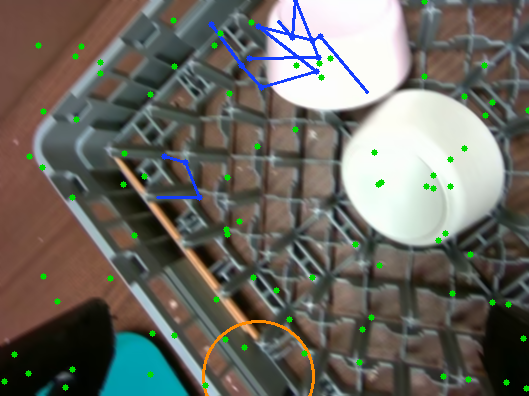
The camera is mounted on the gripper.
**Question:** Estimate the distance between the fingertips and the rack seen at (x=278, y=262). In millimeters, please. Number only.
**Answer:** 304

